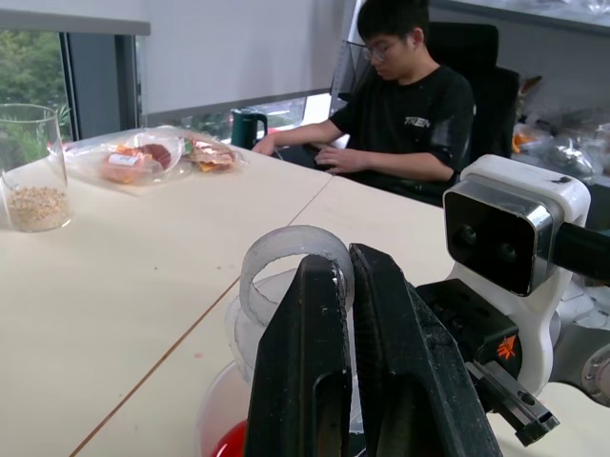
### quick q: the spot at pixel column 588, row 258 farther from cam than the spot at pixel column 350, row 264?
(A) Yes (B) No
(A) Yes

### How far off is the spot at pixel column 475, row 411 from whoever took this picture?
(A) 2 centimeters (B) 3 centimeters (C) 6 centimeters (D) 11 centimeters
(C) 6 centimeters

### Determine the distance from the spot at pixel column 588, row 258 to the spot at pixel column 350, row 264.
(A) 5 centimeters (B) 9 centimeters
(B) 9 centimeters

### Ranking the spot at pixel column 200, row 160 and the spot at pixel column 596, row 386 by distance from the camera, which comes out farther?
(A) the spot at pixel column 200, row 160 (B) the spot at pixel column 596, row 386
(A) the spot at pixel column 200, row 160

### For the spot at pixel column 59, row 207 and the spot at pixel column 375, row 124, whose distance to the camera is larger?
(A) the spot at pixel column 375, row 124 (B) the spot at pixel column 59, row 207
(A) the spot at pixel column 375, row 124

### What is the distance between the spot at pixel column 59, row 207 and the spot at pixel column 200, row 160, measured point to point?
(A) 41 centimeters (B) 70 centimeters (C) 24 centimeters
(C) 24 centimeters

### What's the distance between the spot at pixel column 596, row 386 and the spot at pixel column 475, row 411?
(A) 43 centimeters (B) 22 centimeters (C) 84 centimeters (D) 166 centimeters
(B) 22 centimeters

